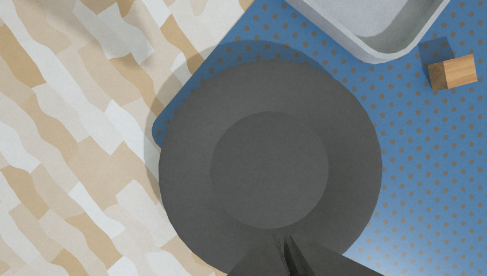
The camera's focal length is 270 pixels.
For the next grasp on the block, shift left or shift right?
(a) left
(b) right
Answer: (b) right
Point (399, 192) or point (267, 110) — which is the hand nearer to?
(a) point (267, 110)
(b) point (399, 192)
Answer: (a) point (267, 110)
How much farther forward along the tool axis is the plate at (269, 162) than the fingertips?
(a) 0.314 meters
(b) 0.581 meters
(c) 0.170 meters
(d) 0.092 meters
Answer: (d) 0.092 meters
